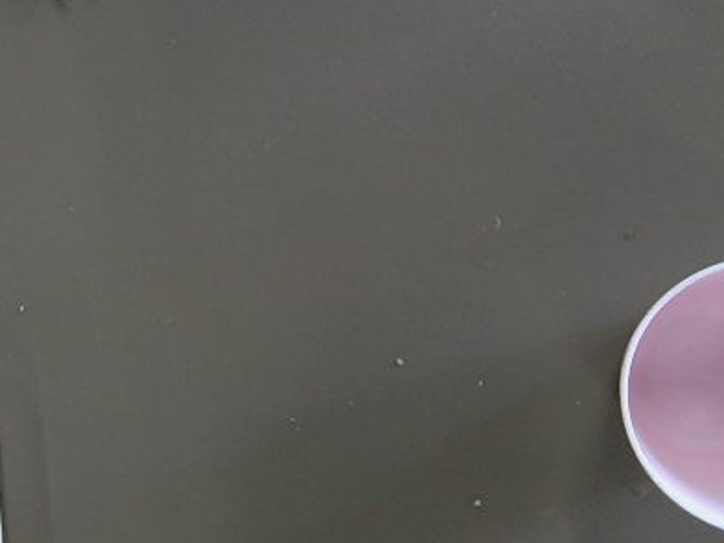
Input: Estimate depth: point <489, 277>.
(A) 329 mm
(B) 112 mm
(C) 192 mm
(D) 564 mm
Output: A
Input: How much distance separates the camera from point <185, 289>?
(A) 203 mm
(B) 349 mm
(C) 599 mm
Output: B
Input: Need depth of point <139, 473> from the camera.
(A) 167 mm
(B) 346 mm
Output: B
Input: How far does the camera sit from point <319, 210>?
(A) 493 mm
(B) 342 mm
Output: B
